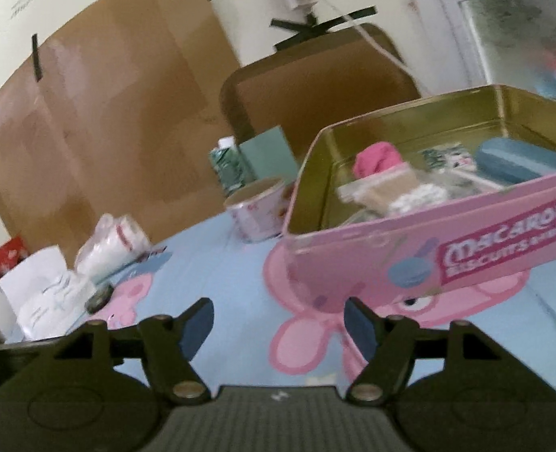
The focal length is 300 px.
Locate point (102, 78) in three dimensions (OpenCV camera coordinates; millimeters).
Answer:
(-344, -291, 464)

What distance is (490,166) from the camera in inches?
8.96

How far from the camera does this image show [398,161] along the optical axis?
28.1 centimetres

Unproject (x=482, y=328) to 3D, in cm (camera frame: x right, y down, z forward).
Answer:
(12.0, 6.0, 13.9)

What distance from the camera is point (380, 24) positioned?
18.87 inches

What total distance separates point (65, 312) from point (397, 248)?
467 mm

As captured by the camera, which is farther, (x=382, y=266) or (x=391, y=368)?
(x=382, y=266)

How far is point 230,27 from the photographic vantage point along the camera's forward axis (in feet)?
1.53

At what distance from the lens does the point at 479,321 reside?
0.472 ft

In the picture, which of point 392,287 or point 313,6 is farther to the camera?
point 313,6

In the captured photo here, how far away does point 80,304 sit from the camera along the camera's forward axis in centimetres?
39.6

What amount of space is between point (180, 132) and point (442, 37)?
0.58 meters

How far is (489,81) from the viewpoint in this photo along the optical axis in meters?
0.45

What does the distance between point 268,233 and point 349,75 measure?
347mm

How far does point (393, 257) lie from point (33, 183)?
0.76 meters

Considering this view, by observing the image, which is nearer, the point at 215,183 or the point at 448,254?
the point at 448,254

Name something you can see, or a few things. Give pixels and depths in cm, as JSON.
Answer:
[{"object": "pink tin", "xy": [425, 250], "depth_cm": 16.2}]

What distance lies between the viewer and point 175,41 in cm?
45.2
